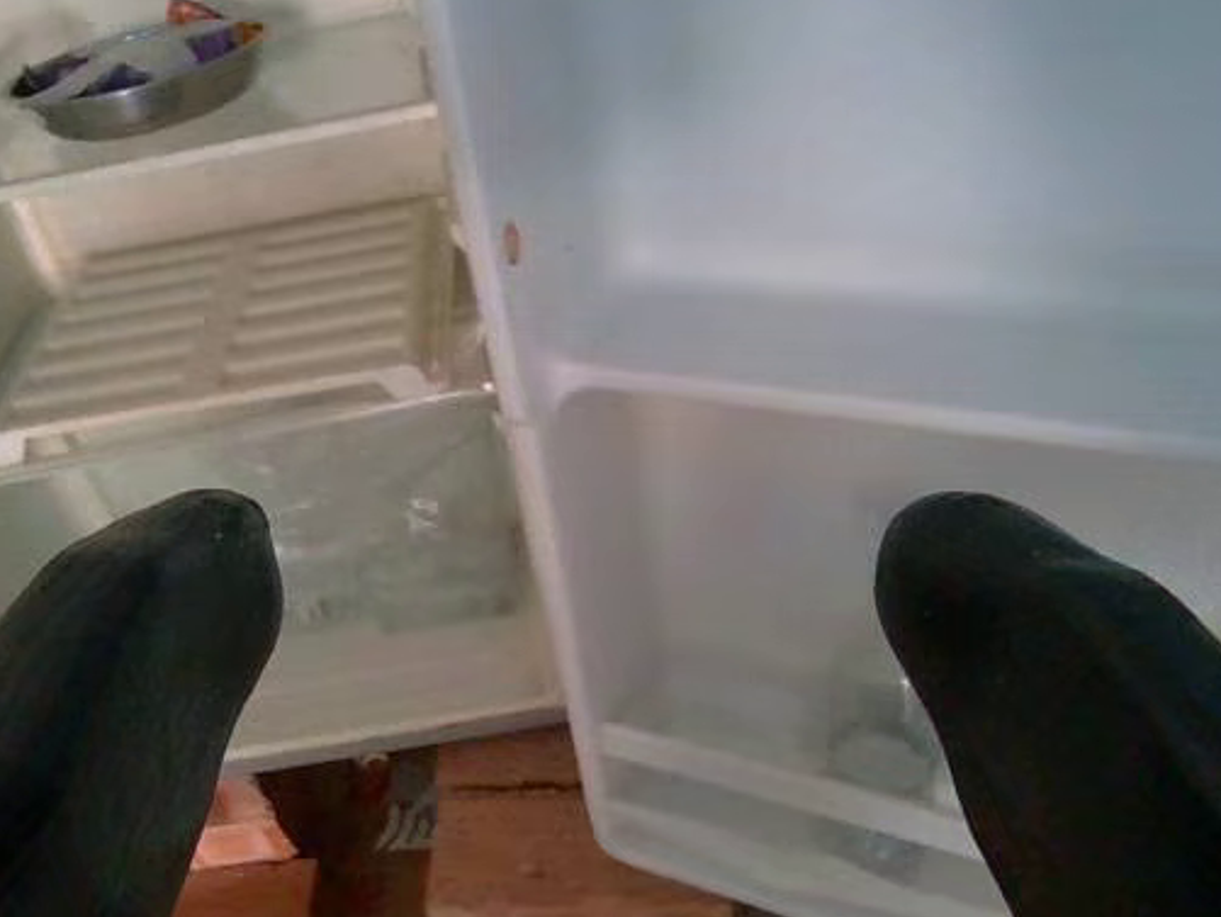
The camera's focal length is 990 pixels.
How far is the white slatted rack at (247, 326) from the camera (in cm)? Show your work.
True size ≈ 30.5 cm
Opposite edges: (8, 367), (449, 292)
Size in the image = √((449 − 8)² + (367 − 292)²) = 447 px
Depth = focal length × true size / size in the image = 990 × 30.5 / 447 = 67.6 cm
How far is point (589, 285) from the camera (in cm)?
36.7
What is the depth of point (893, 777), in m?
0.462
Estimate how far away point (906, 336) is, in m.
0.326
